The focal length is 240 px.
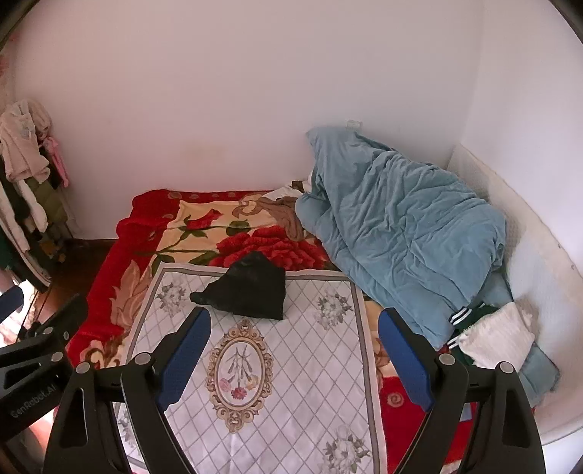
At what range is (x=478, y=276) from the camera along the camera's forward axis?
0.707m

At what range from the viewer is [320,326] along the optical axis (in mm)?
830

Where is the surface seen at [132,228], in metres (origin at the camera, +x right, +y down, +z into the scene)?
(-0.883, -0.052, 1.087)

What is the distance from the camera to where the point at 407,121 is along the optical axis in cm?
114.7

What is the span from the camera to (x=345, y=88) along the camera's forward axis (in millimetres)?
1033

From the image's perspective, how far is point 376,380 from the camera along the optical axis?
66.6 centimetres

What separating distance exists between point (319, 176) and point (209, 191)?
709 mm

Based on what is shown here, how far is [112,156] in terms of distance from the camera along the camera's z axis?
1151 mm

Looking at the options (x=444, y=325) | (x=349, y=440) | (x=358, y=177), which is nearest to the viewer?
(x=349, y=440)

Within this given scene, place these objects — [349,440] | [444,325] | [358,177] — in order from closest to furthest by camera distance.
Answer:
1. [349,440]
2. [444,325]
3. [358,177]

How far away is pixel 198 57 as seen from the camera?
859 mm

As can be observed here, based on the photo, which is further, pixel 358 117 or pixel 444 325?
pixel 358 117

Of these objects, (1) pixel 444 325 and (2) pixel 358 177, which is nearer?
(1) pixel 444 325

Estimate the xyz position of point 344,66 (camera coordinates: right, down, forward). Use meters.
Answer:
(0.263, -0.875, 0.948)

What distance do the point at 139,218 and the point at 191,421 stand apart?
1089 mm

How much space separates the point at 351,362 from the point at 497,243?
0.730m

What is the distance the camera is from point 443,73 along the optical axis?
2.953ft

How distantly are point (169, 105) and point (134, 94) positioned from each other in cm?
25.2

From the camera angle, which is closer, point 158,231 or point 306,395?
point 306,395

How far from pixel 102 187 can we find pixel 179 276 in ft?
3.647

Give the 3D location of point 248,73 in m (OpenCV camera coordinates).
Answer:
(-0.222, -0.826, 0.959)

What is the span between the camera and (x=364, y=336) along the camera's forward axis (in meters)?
0.798

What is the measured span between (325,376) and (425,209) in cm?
74.1
